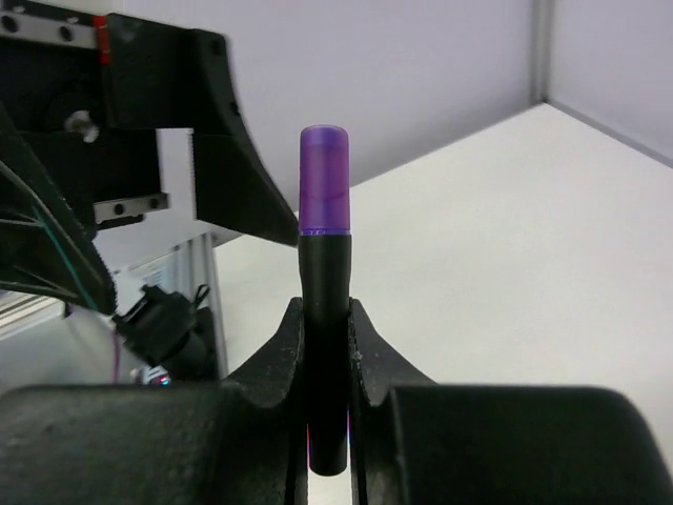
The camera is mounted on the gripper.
Of the black marker located at column 325, row 268 and point column 656, row 55, the one sitting further away is point column 656, row 55.
The actual distance between the black marker located at column 325, row 268 and point column 155, row 380 is close to 57.5 cm.
Seen from the camera, point column 155, row 380 lies at a depth of 59.8 cm.
Measured from the camera, point column 70, row 222 is 12.4 cm away.
Ranking point column 121, row 307 and point column 238, row 279 by depth, the farther comes out as point column 238, row 279.
Of point column 510, row 319 and point column 15, row 360, the one with the larger depth is point column 15, row 360.
